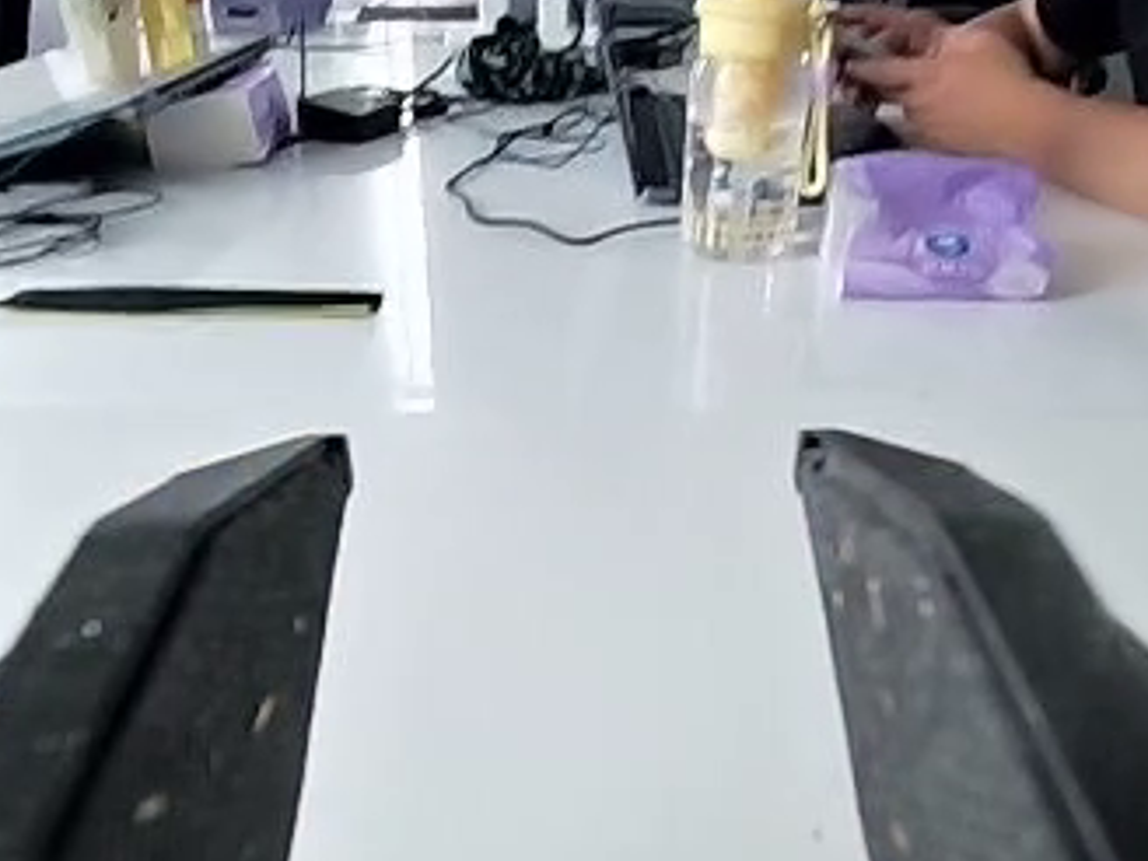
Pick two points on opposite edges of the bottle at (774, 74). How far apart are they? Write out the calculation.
True size ≈ 7.6 cm
Edges: (695, 71), (821, 76)
Size in pixels = √((821 - 695)² + (76 - 71)²) = 126 px
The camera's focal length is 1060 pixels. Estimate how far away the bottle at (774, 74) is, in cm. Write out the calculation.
Depth = focal length × true size / size in pixels = 1060 × 7.6 / 126 = 63.9 cm
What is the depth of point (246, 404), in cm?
50.4
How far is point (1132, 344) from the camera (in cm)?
56.5
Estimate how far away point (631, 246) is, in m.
0.70
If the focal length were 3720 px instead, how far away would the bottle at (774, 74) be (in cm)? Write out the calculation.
Depth = focal length × true size / size in pixels = 3720 × 7.6 / 126 = 224.4 cm
